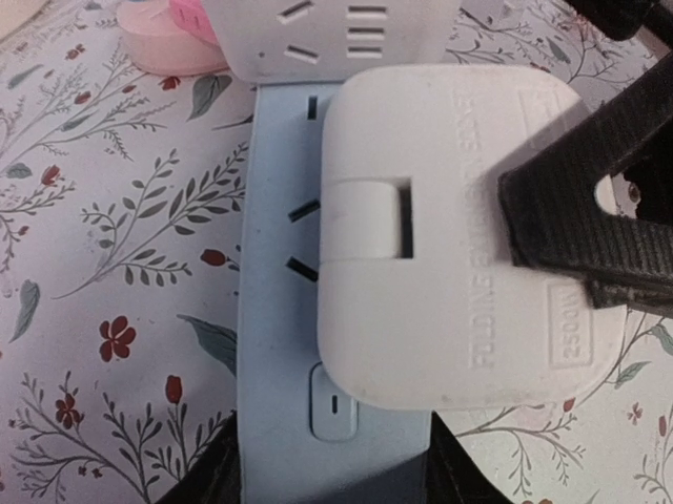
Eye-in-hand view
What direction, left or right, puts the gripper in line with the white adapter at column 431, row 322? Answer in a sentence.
The white adapter at column 431, row 322 is positioned to the gripper's right.
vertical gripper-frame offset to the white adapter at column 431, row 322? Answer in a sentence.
The up/down offset of the white adapter at column 431, row 322 from the tool axis, in the tool frame, is 5.3 centimetres up.
